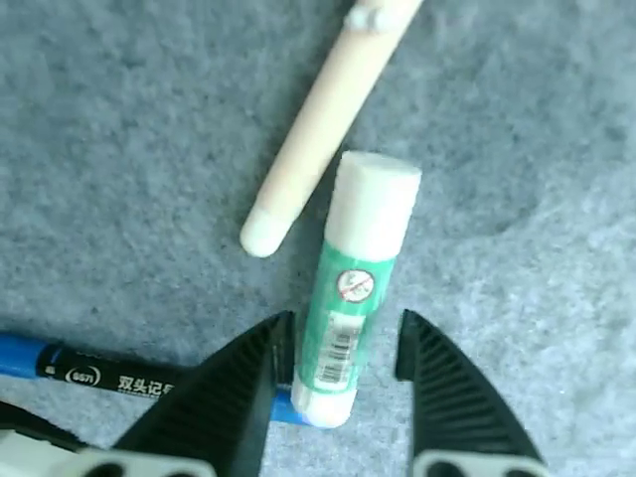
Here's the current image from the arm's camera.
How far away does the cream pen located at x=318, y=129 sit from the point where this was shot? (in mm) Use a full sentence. From where the picture was taken, the cream pen located at x=318, y=129 is about 107 mm away.
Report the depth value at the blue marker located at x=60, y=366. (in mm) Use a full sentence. The depth of the blue marker located at x=60, y=366 is 145 mm.
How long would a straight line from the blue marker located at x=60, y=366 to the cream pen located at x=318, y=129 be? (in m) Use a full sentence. The distance from the blue marker located at x=60, y=366 to the cream pen located at x=318, y=129 is 0.115 m.
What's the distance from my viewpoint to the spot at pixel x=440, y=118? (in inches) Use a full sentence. The z-distance from the camera to the spot at pixel x=440, y=118 is 4.4 in.
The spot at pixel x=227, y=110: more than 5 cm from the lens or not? yes
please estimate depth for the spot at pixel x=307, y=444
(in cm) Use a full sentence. The z-distance from the camera to the spot at pixel x=307, y=444 is 16.5 cm.
